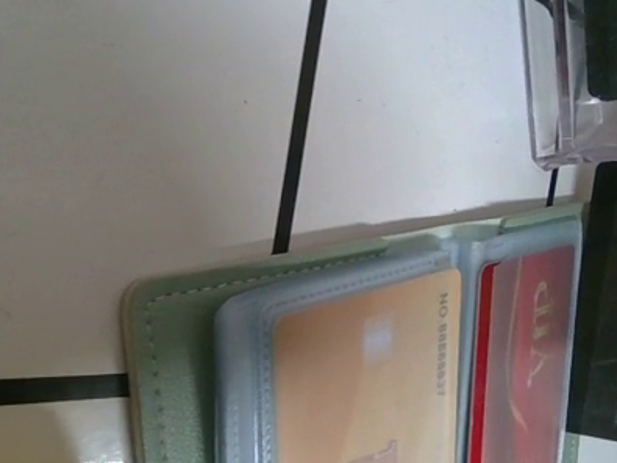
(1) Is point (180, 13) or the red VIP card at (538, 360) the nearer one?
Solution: Point (180, 13).
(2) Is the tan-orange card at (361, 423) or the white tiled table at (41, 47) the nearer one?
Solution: The white tiled table.
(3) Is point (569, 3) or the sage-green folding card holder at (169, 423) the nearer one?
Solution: The sage-green folding card holder at (169, 423).
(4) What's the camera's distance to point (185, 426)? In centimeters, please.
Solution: 10.4 cm.
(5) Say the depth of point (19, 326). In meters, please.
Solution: 0.087 m.
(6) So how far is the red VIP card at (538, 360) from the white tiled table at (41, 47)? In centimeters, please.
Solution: 14.9 cm.
